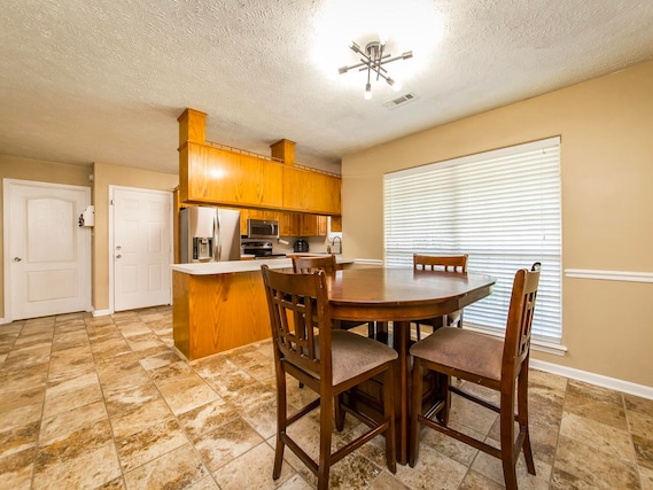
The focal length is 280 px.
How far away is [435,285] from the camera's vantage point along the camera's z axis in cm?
164

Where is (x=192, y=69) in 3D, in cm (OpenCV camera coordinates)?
(-99, -131, 214)

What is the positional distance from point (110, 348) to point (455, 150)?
168 inches

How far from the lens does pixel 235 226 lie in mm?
4133

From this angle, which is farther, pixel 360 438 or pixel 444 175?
pixel 444 175

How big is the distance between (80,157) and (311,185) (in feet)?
11.2

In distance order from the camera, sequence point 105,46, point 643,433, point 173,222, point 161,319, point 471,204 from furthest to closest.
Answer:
point 173,222
point 161,319
point 471,204
point 105,46
point 643,433

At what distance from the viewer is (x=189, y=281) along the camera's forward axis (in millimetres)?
2697

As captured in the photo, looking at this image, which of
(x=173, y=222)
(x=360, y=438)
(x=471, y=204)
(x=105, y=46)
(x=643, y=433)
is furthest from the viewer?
(x=173, y=222)

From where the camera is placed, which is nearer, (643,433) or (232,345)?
(643,433)

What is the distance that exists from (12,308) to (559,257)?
6792mm

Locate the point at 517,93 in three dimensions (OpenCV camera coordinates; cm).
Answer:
(166, -131, 234)

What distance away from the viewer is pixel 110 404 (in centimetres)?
203

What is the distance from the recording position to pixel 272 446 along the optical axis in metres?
1.56

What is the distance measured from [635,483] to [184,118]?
13.4 feet

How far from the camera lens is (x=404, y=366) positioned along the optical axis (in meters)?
1.41

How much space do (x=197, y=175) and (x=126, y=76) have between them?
95 centimetres

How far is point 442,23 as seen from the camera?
5.31 ft

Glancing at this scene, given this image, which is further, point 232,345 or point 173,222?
point 173,222

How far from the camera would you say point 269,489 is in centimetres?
129

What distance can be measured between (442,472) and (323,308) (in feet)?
3.49

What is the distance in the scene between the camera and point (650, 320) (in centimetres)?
188

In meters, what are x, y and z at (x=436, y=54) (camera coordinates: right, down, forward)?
(0.77, -1.31, 1.89)
